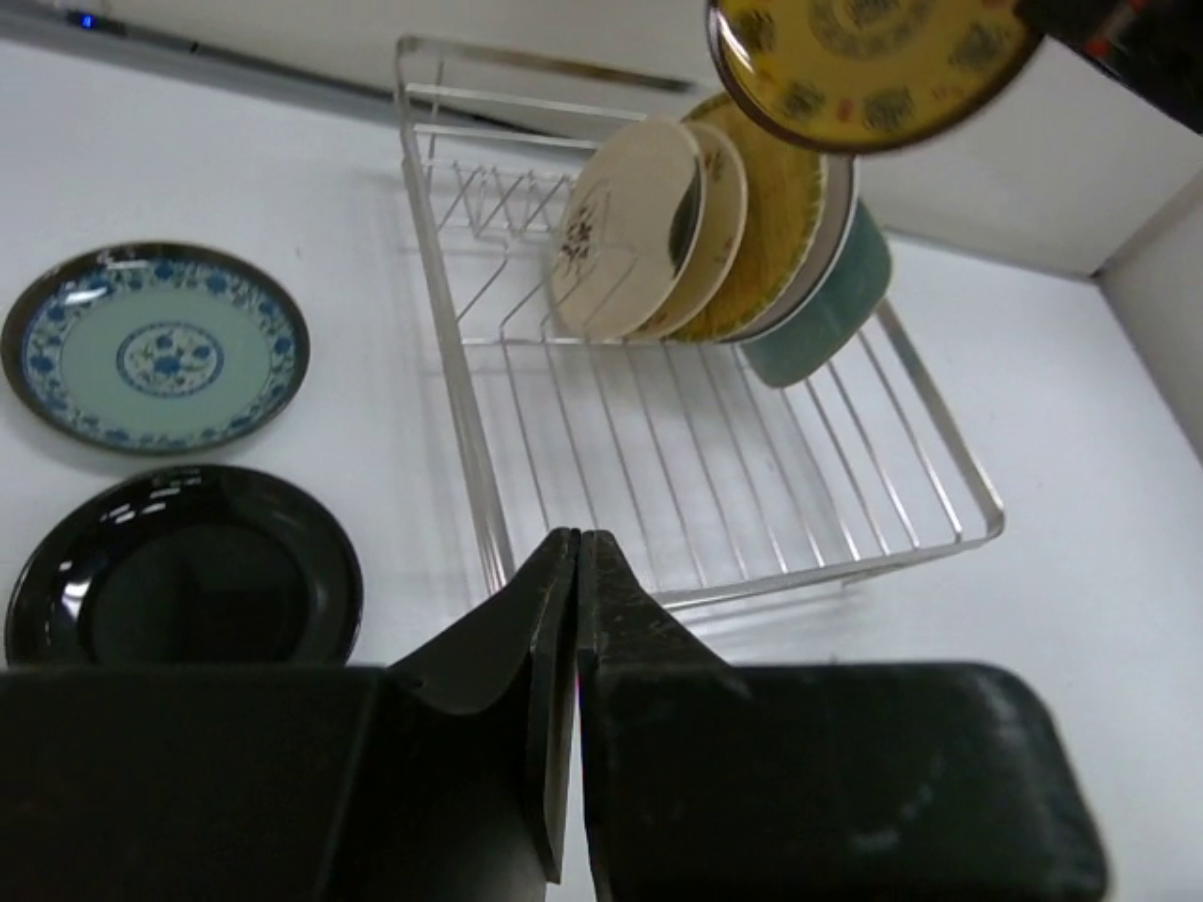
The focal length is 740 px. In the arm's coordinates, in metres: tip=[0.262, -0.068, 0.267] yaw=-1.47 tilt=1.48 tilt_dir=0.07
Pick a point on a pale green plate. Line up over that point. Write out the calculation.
Pale green plate: at (828, 301)
Going straight down, the gripper lands at: (419, 775)
Offset right in the picture ≈ 0.212 m
Offset up in the picture ≈ 0.280 m
Picture right, in the arm's axes = (cos(yaw), sin(yaw)) = (cos(-1.47), sin(-1.47)) = (0.101, -0.995)
Picture up, in the arm's axes = (-sin(yaw), cos(yaw)) = (0.995, 0.101)
Move = offset right · picture right + offset up · picture up = 0.212 · (0.101, -0.995) + 0.280 · (0.995, 0.101) = (0.300, -0.183) m
New position = tip + move = (0.262, -0.068) + (0.300, -0.183) = (0.562, -0.251) m
Length of the move = √(0.300² + (-0.183)²) = 0.351 m
Lined up before moving (within 0.02 m)? 0.351 ≥ 0.02, so no
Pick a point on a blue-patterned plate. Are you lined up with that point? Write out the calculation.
Blue-patterned plate: at (155, 346)
Going straight down, the gripper lands at: (419, 775)
Offset right in the picture ≈ -0.180 m
Offset up in the picture ≈ 0.218 m
Picture right, in the arm's axes = (cos(yaw), sin(yaw)) = (cos(-1.47), sin(-1.47)) = (0.101, -0.995)
Picture up, in the arm's axes = (-sin(yaw), cos(yaw)) = (0.995, 0.101)
Move = offset right · picture right + offset up · picture up = -0.180 · (0.101, -0.995) + 0.218 · (0.995, 0.101) = (0.199, 0.201) m
New position = tip + move = (0.262, -0.068) + (0.199, 0.201) = (0.461, 0.133) m
Length of the move = √(0.199² + 0.201²) = 0.283 m
Lined up (within 0.02 m)? 0.283 ≥ 0.02, so no
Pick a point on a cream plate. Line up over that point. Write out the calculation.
Cream plate: at (630, 226)
Going straight down, the gripper lands at: (419, 775)
Offset right in the picture ≈ 0.086 m
Offset up in the picture ≈ 0.335 m
Picture right, in the arm's axes = (cos(yaw), sin(yaw)) = (cos(-1.47), sin(-1.47)) = (0.101, -0.995)
Picture up, in the arm's axes = (-sin(yaw), cos(yaw)) = (0.995, 0.101)
Move = offset right · picture right + offset up · picture up = 0.086 · (0.101, -0.995) + 0.335 · (0.995, 0.101) = (0.342, -0.052) m
New position = tip + move = (0.262, -0.068) + (0.342, -0.052) = (0.604, -0.120) m
Length of the move = √(0.342² + (-0.052)²) = 0.346 m
Lined up before moving (within 0.02 m)? 0.346 ≥ 0.02, so no
